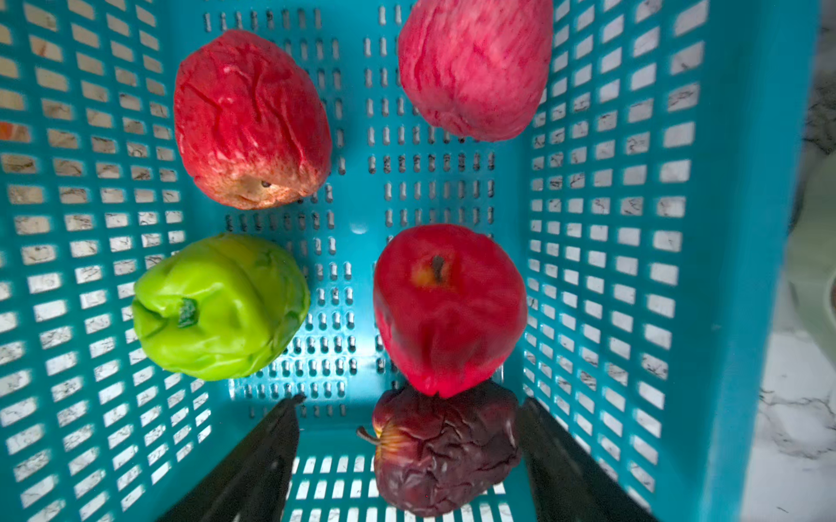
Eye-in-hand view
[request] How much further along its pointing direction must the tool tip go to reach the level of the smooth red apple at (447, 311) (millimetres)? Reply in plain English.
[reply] The fingertips would draw even with the smooth red apple at (447, 311) after a forward move of 32 millimeters.
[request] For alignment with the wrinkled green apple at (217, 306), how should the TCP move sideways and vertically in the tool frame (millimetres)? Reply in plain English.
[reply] For a straight-on approach to the wrinkled green apple at (217, 306), shift the end effector 85 millimeters left and 11 millimeters up.
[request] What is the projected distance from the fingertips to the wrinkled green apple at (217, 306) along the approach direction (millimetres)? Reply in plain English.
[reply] Counting only the direction the gripper points, the wrinkled green apple at (217, 306) is ahead of the jaw tips by 43 millimeters.
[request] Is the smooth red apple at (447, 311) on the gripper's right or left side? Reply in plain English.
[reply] From the hand's current position, the smooth red apple at (447, 311) is to the right.
